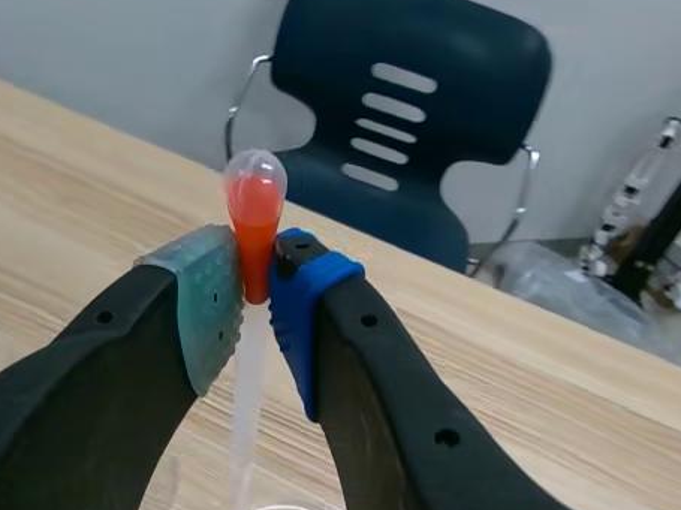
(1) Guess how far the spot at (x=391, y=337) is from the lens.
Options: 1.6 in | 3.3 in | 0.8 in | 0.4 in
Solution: 3.3 in
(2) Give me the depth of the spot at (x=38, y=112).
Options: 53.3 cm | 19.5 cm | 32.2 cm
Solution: 53.3 cm
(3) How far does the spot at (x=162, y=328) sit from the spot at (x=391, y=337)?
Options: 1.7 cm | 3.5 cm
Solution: 3.5 cm
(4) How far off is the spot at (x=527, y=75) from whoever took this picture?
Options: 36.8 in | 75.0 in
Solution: 36.8 in
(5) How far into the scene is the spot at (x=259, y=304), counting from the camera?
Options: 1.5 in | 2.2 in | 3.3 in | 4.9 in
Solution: 4.9 in
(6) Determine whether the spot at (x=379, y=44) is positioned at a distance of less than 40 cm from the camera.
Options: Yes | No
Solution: No
